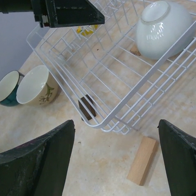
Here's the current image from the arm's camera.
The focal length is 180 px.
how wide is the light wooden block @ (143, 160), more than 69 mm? No.
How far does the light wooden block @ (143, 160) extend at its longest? 74 mm.
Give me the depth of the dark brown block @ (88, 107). 400 mm.
